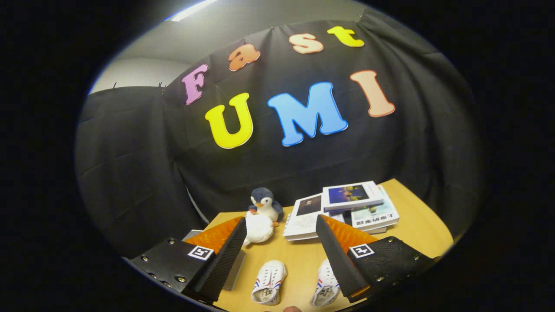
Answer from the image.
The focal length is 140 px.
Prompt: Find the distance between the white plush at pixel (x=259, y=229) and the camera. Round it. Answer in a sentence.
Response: Along the camera's viewing axis, the white plush at pixel (x=259, y=229) is 50 centimeters out.

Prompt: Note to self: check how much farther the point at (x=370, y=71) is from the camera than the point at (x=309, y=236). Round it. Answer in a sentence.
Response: Along the optical axis, the point at (x=370, y=71) is offset behind the point at (x=309, y=236) by 10 centimeters.

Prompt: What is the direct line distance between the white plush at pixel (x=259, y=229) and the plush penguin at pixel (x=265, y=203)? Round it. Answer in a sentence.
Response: distance from the white plush at pixel (x=259, y=229) to the plush penguin at pixel (x=265, y=203) is roughly 14 centimeters

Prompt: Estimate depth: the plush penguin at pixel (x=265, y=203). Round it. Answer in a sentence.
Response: From the lens, the plush penguin at pixel (x=265, y=203) is about 60 centimeters away.

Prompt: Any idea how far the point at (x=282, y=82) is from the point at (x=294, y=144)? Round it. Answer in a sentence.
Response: The actual distance between the point at (x=282, y=82) and the point at (x=294, y=144) is close to 40 centimeters.

